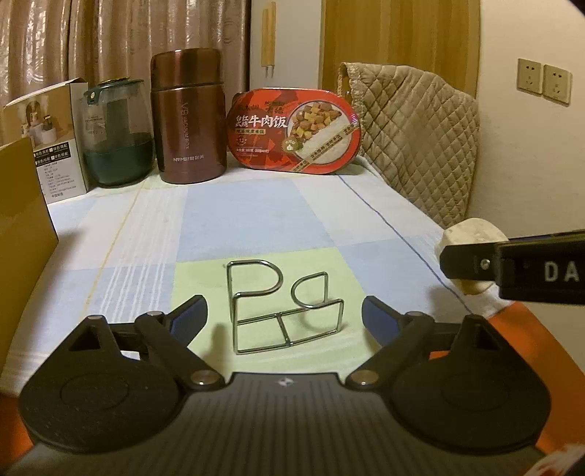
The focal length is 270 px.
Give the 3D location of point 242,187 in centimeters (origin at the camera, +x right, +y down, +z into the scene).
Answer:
(-5.9, -6.0, 36.2)

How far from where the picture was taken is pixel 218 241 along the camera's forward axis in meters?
0.256

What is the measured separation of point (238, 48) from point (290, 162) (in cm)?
100.0

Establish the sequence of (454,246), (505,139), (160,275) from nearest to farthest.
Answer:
(454,246) < (160,275) < (505,139)

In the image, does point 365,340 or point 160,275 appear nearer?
point 365,340

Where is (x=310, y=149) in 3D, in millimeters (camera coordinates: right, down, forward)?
(37, -125, 397)

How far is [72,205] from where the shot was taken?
0.315m

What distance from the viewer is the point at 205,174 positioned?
0.376 m

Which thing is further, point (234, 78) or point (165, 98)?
point (234, 78)

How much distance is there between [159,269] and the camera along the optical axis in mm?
217

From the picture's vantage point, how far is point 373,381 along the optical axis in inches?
2.23

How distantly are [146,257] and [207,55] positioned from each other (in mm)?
272

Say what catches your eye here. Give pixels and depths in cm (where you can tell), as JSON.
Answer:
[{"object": "printed carton", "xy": [55, 136]}, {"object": "brown cardboard box", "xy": [22, 205]}, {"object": "checked cloth", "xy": [252, 220], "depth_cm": 29.2}, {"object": "red oval meal tray", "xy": [293, 132], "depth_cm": 39.3}, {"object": "brown flask", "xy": [188, 117], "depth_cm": 33.2}, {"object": "clear jar", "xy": [119, 134]}]

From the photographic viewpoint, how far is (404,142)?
19.67 inches

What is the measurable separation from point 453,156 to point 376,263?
0.509 m

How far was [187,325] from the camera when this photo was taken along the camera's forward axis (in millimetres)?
110

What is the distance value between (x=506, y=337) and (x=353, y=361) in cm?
13.4

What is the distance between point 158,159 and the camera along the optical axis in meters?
0.373
